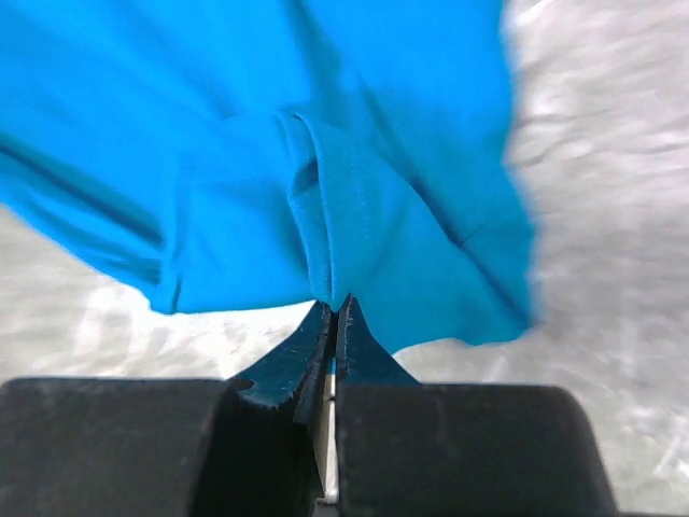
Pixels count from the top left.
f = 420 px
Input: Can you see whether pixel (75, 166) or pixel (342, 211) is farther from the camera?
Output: pixel (75, 166)
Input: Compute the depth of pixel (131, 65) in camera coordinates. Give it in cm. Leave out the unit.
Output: 20.2
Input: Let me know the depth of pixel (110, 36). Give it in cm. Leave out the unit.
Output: 20.0
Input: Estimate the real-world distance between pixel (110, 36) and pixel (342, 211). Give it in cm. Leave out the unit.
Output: 14.5
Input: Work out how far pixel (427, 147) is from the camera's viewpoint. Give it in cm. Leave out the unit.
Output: 19.4
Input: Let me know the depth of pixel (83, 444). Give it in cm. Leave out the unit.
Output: 3.1
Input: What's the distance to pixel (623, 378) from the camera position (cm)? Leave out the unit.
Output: 21.0
